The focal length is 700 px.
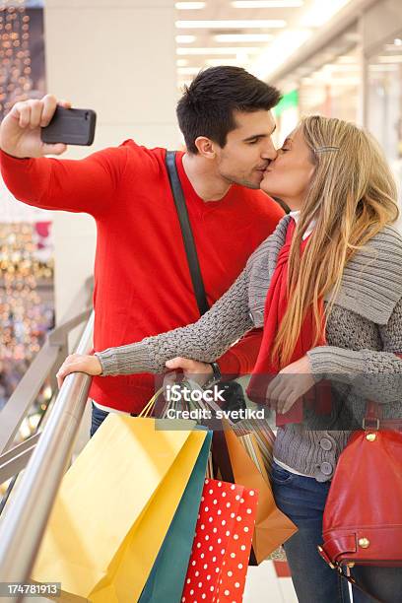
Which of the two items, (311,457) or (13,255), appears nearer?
(311,457)

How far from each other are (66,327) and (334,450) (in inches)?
68.0

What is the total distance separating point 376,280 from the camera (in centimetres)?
129

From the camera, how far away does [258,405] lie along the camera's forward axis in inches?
49.0

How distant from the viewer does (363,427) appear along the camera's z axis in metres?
1.21

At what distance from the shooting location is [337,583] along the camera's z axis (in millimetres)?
1478

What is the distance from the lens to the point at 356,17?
9883 millimetres

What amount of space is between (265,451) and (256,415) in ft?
0.56

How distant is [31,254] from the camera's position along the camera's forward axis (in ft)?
14.6

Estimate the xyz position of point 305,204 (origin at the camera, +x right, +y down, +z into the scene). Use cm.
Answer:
(21, -20, 140)

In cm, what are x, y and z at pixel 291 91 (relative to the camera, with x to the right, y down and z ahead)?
(201, -470, 1555)

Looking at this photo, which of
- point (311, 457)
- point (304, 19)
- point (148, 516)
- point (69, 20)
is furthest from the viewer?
point (304, 19)

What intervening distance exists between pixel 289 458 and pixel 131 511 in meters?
0.39

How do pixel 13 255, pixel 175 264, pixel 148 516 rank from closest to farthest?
pixel 148 516 < pixel 175 264 < pixel 13 255

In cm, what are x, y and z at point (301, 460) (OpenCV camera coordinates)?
(19, 31, 136)

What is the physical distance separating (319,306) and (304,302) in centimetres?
3

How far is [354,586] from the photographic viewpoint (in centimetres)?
134

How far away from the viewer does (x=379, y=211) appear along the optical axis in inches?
52.9

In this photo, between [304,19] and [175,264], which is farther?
[304,19]

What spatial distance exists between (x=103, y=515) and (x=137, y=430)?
167 millimetres

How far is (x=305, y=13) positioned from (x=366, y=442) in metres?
9.89

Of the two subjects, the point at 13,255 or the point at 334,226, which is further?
the point at 13,255

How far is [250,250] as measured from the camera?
1.85 m
